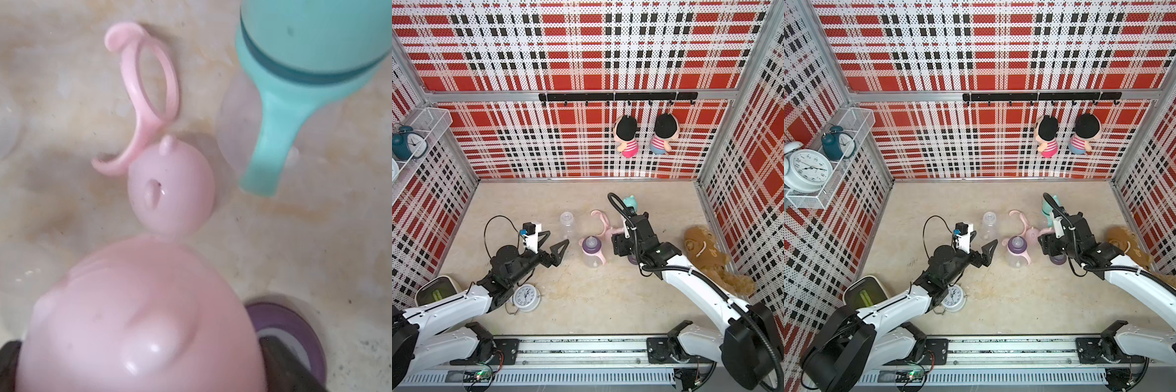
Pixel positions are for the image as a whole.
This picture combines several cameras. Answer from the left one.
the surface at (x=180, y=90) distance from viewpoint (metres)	0.302
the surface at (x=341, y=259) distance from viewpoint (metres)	0.263
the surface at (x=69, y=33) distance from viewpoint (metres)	0.319
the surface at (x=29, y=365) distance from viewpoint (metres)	0.073
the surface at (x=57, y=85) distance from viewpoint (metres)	0.301
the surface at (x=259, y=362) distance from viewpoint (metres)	0.087
